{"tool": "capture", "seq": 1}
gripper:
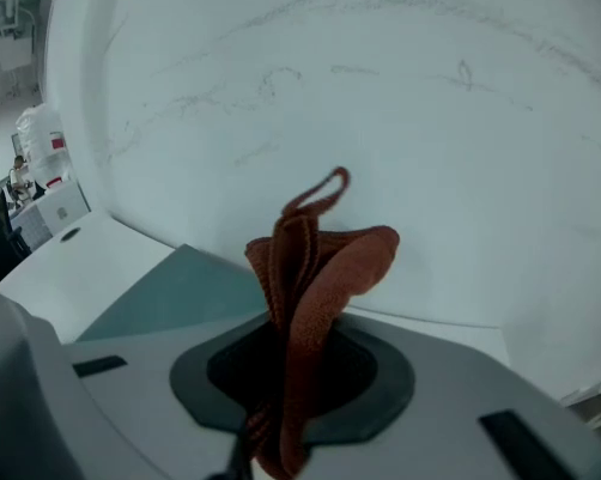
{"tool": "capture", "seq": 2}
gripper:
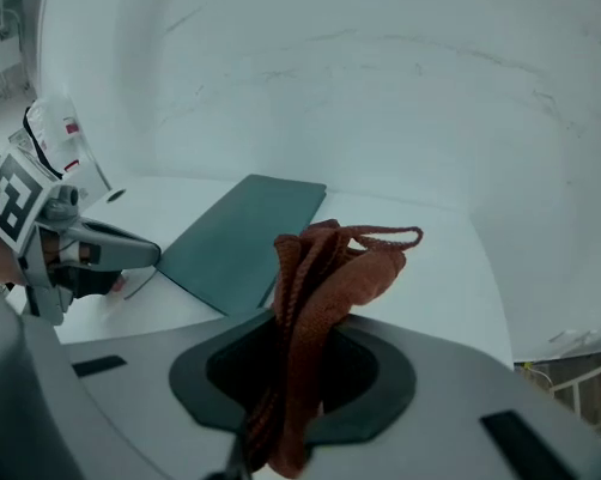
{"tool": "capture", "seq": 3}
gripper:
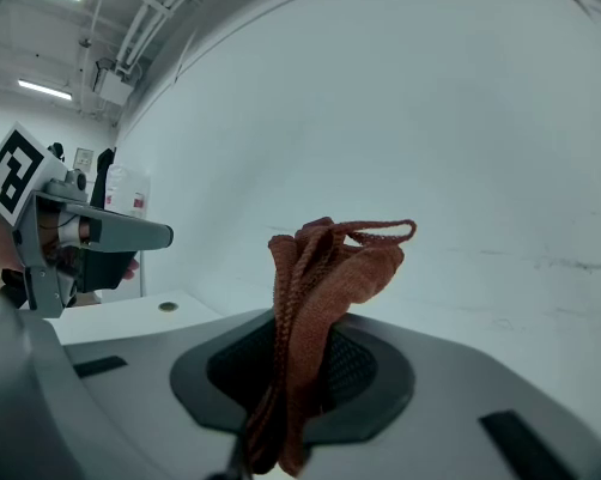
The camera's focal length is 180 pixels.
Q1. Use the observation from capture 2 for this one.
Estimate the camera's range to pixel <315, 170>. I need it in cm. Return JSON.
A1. {"result_cm": 26.3}

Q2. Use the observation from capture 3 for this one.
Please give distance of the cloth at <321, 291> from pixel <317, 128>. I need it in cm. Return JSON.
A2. {"result_cm": 46.1}

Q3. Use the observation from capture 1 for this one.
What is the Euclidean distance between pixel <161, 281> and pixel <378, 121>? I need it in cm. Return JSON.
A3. {"result_cm": 23.9}

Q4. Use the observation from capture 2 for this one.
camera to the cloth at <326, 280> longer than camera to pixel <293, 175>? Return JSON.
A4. {"result": false}

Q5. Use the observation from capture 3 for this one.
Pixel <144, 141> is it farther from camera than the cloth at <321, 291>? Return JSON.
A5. {"result": true}

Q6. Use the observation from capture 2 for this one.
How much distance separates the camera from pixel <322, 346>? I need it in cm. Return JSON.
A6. {"result_cm": 8.0}

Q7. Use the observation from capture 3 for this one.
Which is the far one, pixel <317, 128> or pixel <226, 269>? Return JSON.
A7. {"result": "pixel <226, 269>"}

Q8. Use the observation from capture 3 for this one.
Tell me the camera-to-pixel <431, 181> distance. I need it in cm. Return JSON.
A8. {"result_cm": 30.3}

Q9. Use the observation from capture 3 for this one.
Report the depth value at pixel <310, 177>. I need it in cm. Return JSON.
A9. {"result_cm": 43.2}

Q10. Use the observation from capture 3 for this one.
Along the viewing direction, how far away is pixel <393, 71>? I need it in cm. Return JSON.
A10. {"result_cm": 31.6}

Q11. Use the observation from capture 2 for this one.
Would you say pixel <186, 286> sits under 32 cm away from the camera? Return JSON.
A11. {"result": true}

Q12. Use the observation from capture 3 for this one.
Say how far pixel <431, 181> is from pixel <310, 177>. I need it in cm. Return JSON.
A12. {"result_cm": 27.4}

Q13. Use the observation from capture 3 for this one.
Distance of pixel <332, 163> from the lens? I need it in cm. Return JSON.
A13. {"result_cm": 40.4}

